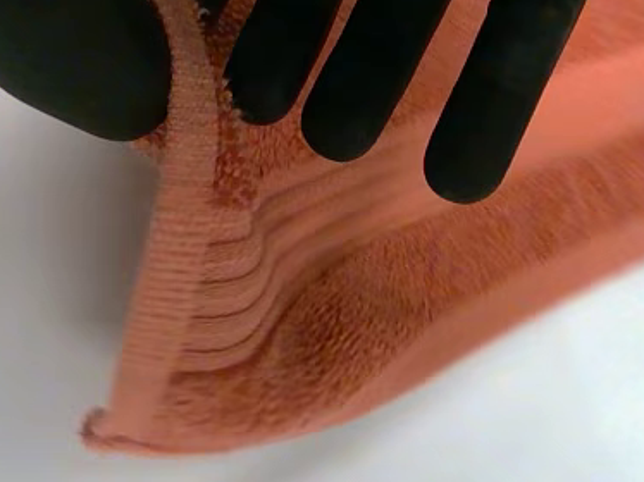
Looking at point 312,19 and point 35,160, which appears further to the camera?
point 35,160

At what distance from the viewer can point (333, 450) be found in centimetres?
19.6

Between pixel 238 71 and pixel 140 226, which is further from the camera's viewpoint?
pixel 140 226

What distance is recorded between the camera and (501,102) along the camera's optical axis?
12.0 centimetres

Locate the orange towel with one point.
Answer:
[278, 288]

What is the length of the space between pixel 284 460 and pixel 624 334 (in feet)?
0.423

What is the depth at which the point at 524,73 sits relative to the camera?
0.388 ft

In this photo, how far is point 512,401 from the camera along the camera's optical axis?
22.2 cm

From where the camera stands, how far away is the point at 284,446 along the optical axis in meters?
0.190

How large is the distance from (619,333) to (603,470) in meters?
0.045

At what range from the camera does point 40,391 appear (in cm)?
16.4

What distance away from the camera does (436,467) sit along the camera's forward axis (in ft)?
0.686

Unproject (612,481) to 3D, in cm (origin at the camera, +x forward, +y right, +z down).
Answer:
(23.7, 9.3, 7.7)

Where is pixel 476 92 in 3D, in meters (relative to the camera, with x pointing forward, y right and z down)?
(0.121, 0.027, -0.026)

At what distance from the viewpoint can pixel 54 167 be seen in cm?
16.8

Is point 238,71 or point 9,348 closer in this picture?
point 238,71

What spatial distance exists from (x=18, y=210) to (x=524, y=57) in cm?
12.3

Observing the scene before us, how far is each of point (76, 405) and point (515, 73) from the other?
5.05 inches
